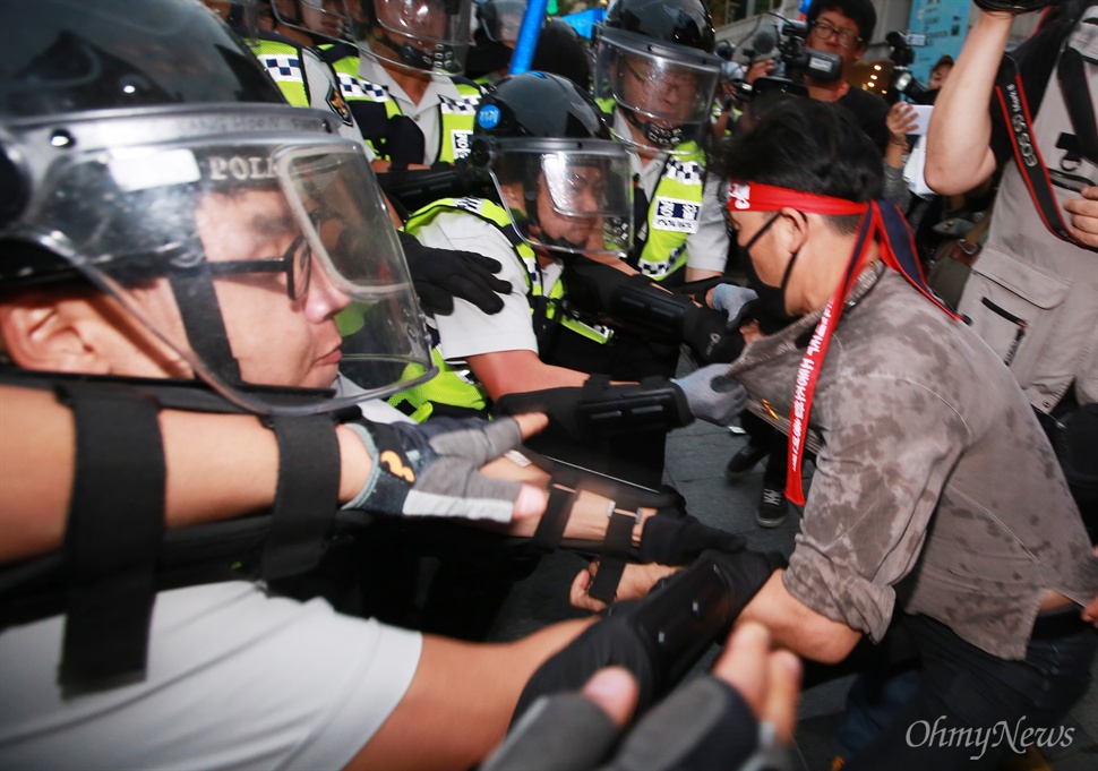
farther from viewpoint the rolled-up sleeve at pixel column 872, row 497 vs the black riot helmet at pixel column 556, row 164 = the black riot helmet
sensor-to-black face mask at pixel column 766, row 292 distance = 105.3 cm
